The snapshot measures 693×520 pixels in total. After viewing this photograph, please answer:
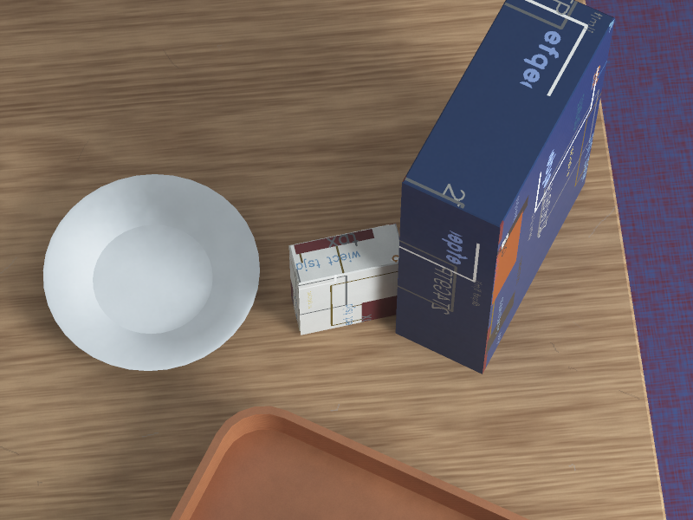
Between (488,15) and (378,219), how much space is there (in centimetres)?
17.5

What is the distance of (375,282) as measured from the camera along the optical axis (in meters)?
1.653

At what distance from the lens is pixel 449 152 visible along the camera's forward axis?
1511 mm

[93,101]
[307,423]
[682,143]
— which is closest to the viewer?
[307,423]

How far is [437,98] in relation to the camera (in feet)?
5.825

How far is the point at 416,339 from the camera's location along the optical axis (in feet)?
5.552

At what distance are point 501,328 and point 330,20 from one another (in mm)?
267

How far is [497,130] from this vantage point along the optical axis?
1.517 m

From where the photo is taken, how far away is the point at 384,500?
1.649m

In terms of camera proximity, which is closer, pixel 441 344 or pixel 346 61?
pixel 441 344

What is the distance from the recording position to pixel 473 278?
1569mm

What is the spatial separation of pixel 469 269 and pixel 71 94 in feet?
1.178

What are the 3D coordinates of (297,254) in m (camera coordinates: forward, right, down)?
(1.636, -0.031, -0.004)

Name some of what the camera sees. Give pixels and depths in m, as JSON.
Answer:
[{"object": "plate", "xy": [151, 272], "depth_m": 1.716}]

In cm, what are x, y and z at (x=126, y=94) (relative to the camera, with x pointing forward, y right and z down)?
(177.6, -15.0, -11.2)

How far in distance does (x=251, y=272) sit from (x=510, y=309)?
0.560 feet

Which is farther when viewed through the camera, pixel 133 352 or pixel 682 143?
pixel 682 143

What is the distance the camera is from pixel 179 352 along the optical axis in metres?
1.681
